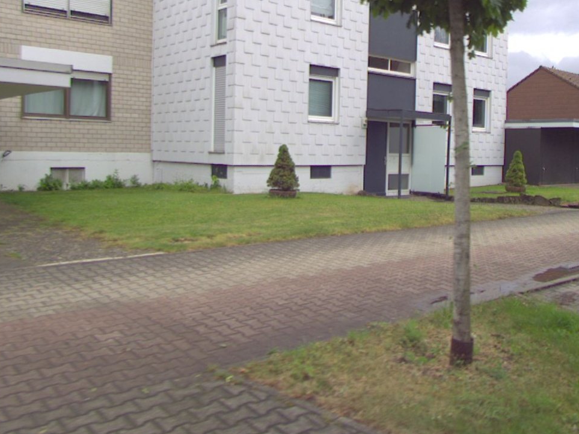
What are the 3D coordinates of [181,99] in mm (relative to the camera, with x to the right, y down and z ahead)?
(-3065, -3240, 16969)

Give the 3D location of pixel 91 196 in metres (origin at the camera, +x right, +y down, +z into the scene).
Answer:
(-4.60, -0.47, 14.08)

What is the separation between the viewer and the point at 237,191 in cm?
1532

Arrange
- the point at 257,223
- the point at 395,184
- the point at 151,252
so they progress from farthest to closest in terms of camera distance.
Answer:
the point at 395,184
the point at 257,223
the point at 151,252

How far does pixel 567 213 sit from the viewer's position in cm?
1323

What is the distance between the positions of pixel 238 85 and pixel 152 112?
15.0 ft

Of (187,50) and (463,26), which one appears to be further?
(187,50)

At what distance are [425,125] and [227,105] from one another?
7185mm

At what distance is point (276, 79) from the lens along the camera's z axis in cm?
1567

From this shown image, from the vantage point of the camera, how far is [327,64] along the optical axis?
16.8 metres

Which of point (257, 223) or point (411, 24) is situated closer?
point (411, 24)

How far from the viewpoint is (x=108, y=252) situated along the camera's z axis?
7.59 m

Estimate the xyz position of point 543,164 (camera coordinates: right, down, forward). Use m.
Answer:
(9.46, -1.88, 21.75)

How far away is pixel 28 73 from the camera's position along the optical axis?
10285 mm

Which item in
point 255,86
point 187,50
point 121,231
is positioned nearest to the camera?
point 121,231

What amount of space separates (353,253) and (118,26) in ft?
42.1

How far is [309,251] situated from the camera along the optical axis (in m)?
7.86

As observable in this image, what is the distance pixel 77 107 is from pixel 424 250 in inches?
505

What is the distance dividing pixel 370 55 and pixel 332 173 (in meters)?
5.60

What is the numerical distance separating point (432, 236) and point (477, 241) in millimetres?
759

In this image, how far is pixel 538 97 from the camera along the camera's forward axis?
3635 cm

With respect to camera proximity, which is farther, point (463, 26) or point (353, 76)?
point (353, 76)

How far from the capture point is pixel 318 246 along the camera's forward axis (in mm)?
8281
